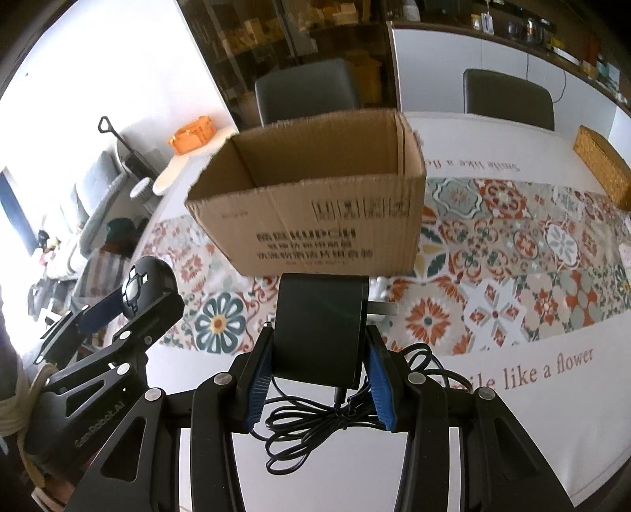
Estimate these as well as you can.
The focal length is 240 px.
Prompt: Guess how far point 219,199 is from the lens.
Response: 20.4 centimetres

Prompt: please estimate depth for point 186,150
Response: 131.2 centimetres

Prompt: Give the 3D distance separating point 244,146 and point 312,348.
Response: 30.4 centimetres

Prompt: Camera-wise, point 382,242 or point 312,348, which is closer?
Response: point 312,348

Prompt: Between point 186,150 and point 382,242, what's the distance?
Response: 164.5 centimetres

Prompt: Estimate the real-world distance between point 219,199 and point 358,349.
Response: 18.1 centimetres

